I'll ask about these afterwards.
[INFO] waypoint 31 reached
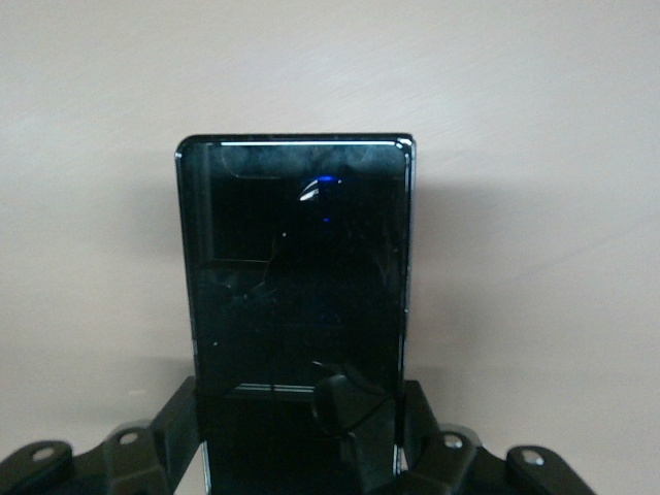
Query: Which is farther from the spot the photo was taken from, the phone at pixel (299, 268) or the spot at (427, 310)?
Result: The spot at (427, 310)
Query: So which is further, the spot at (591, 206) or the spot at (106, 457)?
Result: The spot at (591, 206)
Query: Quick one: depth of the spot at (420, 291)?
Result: 15.7 centimeters
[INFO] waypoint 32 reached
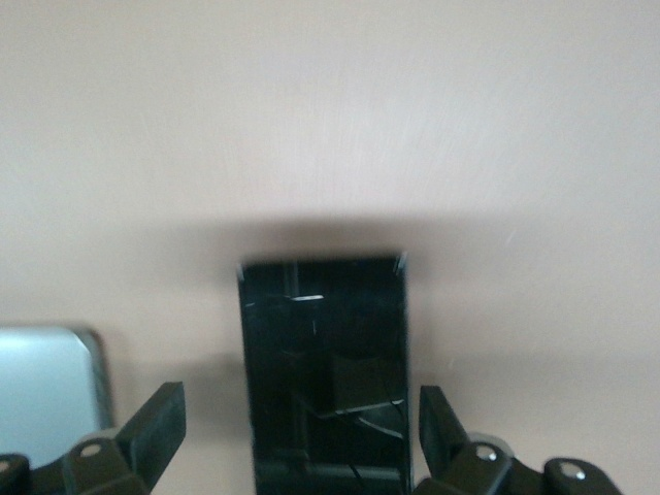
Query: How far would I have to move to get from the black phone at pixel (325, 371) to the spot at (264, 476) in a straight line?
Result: 5.4 centimeters
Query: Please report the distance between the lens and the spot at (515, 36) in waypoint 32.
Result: 15.9 centimeters
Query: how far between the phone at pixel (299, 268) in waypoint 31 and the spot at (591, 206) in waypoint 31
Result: 11.1 centimeters
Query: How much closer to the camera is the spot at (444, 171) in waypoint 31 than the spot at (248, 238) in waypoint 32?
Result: 2.8 centimeters
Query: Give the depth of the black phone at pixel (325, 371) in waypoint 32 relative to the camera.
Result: 16.1 centimeters
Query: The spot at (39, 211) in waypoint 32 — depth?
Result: 18.1 centimeters
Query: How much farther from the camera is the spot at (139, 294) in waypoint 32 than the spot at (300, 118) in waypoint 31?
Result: 3.4 centimeters
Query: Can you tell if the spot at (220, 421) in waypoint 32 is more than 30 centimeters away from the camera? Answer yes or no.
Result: No
